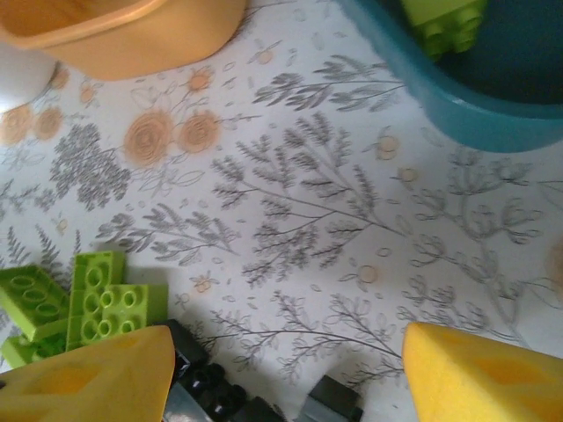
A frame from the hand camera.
Prompt: Could you check if the spot at (223,60) is closer to the camera than 400 mm?
Options: Yes | No
Response: Yes

Prompt: how far away is the spot at (239,296) from the camera in this shot
Options: 335 mm | 576 mm | 194 mm
Response: 194 mm

Prompt: please estimate depth for the spot at (444,46)
Options: 170 mm | 111 mm
Response: 170 mm

Prompt: Any idea how far the spot at (261,58) is from the spot at (425,153)?
Options: 59 mm | 119 mm | 29 mm
Response: 119 mm

